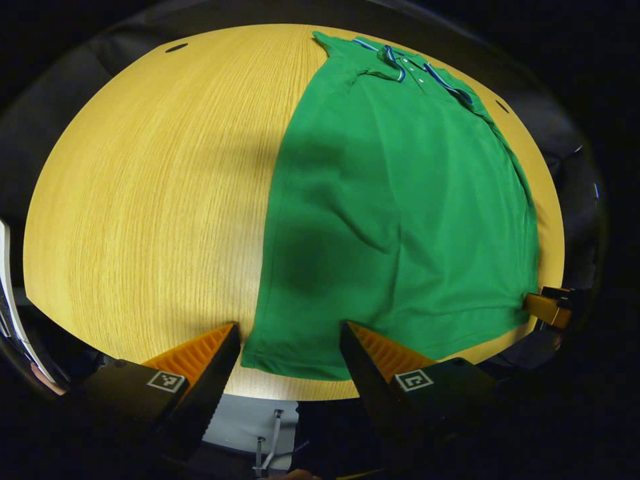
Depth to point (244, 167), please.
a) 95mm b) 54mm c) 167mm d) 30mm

c

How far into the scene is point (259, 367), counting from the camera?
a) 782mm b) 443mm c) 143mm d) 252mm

c

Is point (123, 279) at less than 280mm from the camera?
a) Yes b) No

a

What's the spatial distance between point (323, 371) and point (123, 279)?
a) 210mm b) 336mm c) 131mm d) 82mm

a

